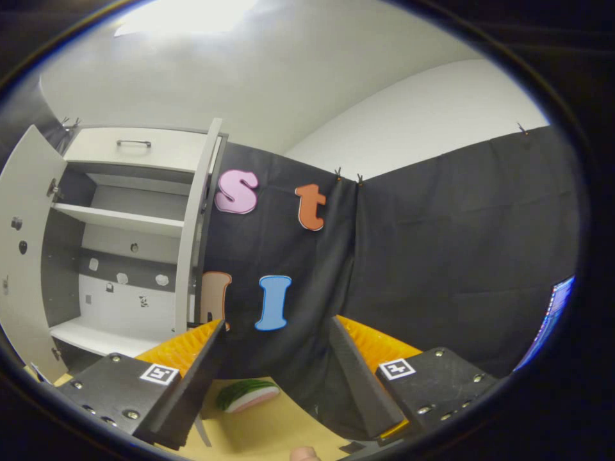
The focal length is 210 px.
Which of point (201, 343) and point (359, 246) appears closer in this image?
point (201, 343)

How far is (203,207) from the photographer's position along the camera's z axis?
0.451m

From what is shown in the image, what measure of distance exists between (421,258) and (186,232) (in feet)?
2.801

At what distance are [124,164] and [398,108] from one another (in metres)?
1.667

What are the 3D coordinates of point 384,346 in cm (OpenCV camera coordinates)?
(4.8, 7.5, 9.7)

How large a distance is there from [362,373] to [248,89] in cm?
211.3

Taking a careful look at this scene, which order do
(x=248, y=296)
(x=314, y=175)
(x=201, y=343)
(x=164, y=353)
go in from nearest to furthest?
(x=164, y=353) < (x=201, y=343) < (x=248, y=296) < (x=314, y=175)

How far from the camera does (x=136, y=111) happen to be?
1250 millimetres

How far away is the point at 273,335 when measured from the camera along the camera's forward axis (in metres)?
0.818

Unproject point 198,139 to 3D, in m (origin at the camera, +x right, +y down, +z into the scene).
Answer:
(-0.306, -0.310, 0.484)

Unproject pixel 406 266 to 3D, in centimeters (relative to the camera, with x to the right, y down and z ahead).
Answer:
(44.0, 17.1, 81.9)

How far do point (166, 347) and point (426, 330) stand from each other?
0.857m

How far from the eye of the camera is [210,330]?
116 millimetres

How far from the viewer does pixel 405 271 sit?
814 mm

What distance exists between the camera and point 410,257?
81.7 cm

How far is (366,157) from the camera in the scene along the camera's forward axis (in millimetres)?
1341

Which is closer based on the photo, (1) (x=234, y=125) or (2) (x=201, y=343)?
(2) (x=201, y=343)

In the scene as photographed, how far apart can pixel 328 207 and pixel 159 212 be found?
2.729ft

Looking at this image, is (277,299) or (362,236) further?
(362,236)

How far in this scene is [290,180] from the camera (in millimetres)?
1056

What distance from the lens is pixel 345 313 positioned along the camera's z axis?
959 mm

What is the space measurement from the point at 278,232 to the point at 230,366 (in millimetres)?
759

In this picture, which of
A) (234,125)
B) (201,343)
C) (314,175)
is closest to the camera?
(201,343)
